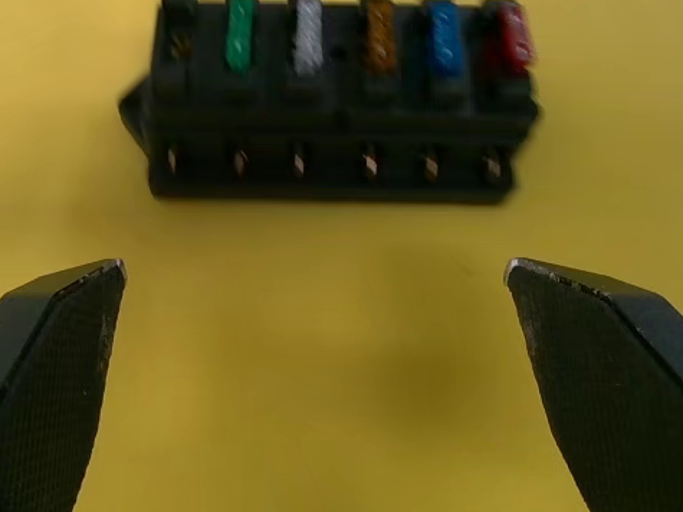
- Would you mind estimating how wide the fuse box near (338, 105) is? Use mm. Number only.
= 48
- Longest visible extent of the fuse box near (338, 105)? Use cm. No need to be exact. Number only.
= 10
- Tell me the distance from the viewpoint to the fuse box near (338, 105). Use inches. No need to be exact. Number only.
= 5
